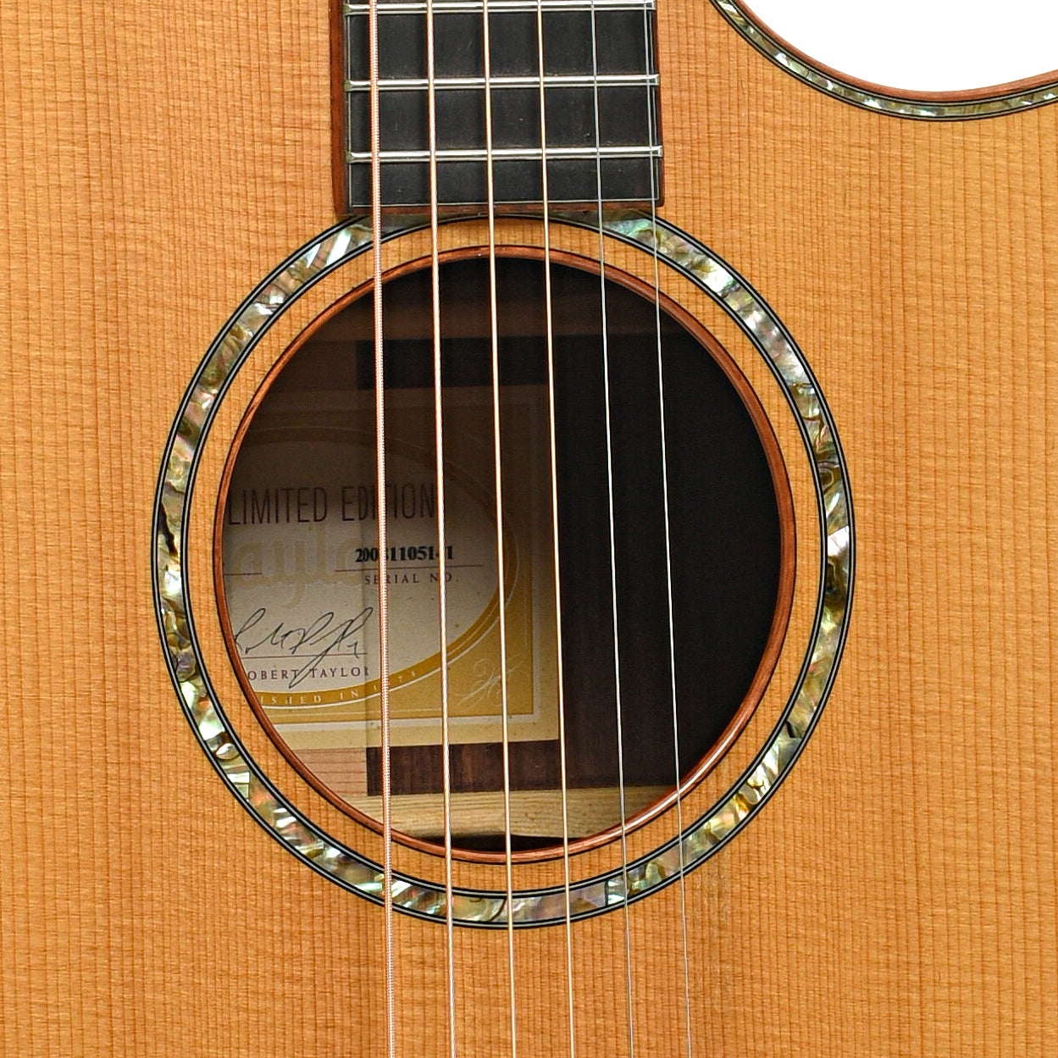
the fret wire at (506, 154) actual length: 5.3 centimetres
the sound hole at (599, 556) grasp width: 10.3 centimetres
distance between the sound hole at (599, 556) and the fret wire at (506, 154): 7.5 centimetres
